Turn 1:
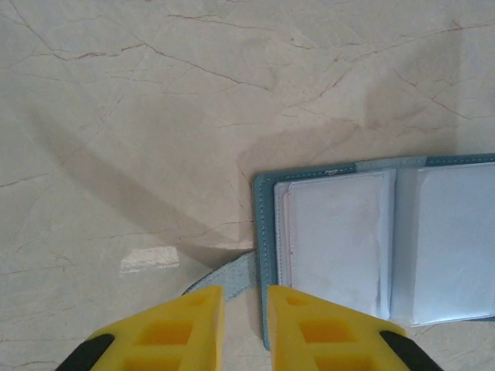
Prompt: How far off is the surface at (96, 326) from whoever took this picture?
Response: 15.2 centimeters.

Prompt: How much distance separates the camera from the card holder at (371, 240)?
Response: 16.6 centimeters.

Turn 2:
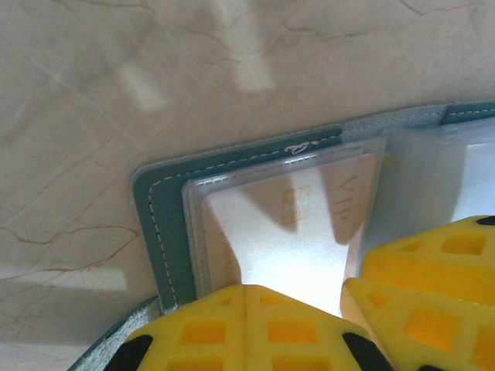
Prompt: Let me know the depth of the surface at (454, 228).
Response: 9.2 centimeters.

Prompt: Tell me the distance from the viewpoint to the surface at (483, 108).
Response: 11.5 centimeters.

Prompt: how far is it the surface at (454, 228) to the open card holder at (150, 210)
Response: 8.9 centimeters.

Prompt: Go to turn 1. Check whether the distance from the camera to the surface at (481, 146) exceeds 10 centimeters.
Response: Yep.

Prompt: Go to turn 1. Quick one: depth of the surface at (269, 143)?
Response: 15.3 centimeters.

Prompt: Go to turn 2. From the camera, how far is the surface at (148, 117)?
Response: 6.5 centimeters.

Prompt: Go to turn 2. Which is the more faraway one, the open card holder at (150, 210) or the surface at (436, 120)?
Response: The surface at (436, 120).

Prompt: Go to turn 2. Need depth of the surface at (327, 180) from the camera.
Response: 8.7 centimeters.

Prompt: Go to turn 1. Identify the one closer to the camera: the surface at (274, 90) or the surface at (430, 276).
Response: The surface at (274, 90).

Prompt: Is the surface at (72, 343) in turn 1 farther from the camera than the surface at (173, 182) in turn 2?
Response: Yep.

